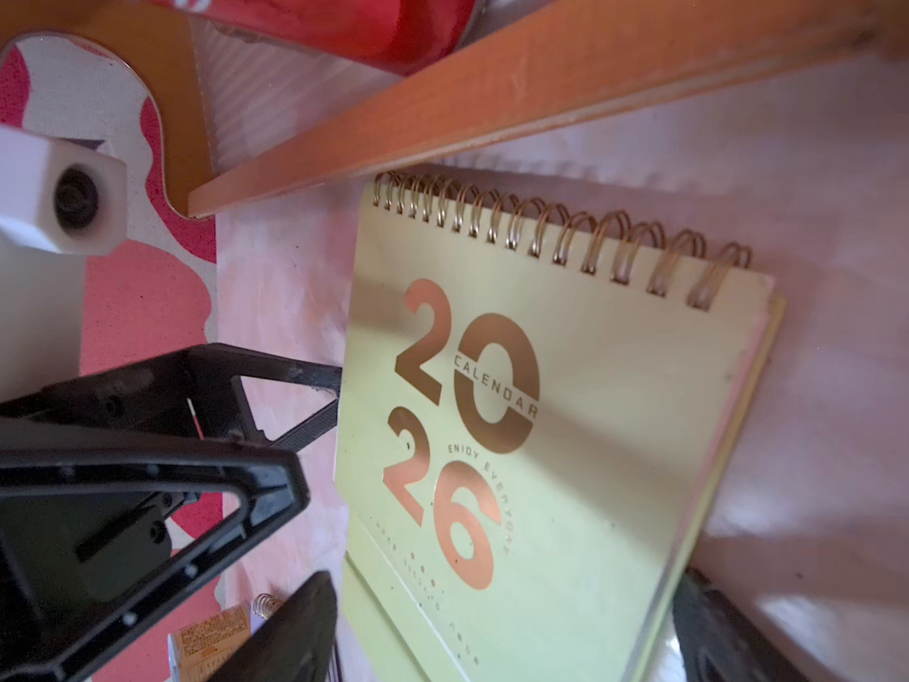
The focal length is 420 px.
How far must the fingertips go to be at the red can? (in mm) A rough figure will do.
143 millimeters.
